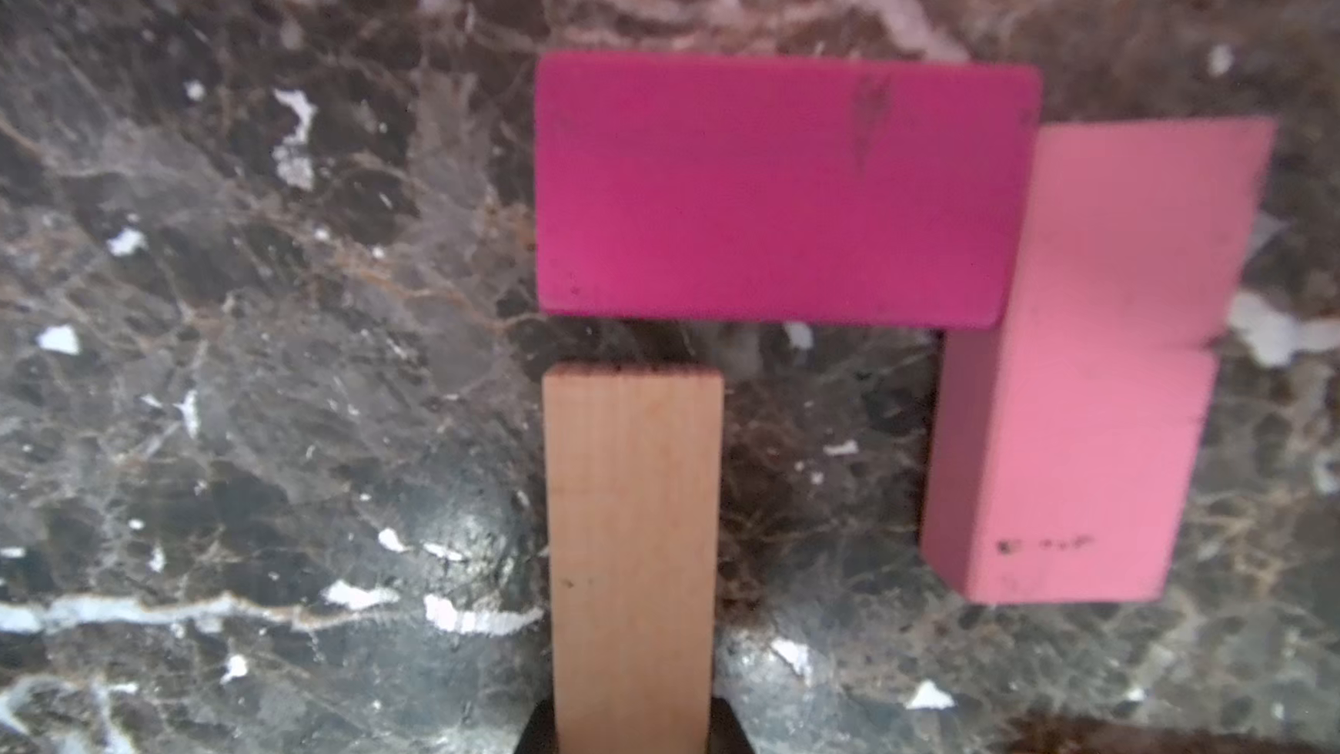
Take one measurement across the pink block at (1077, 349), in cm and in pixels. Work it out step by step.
Actual size ≈ 3.1 cm
Edges: (995, 329), (1213, 383)
Apparent size = √((1213 − 995)² + (383 − 329)²) = 225 px
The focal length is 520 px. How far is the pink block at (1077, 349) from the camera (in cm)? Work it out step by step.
Depth = focal length × actual size / apparent size = 520 × 3.1 / 225 = 7.2 cm
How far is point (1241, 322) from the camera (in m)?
0.082
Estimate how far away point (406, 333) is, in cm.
8.3
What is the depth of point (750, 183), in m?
0.064
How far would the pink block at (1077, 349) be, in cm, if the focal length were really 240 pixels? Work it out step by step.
Depth = focal length × actual size / apparent size = 240 × 3.1 / 225 = 3.3 cm
